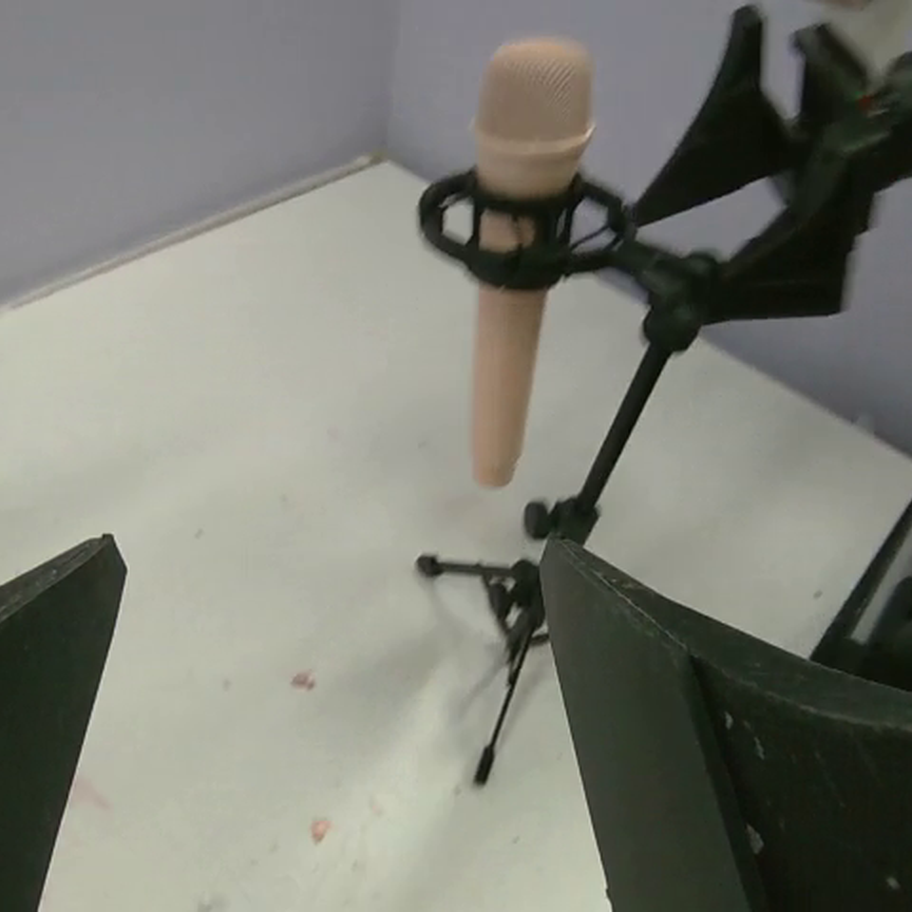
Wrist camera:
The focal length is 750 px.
1. Follow the gripper's pointing line: does it get within 1 inch of the peach mic?
No
2. Say the depth of the peach mic.
Roughly 11.4 inches
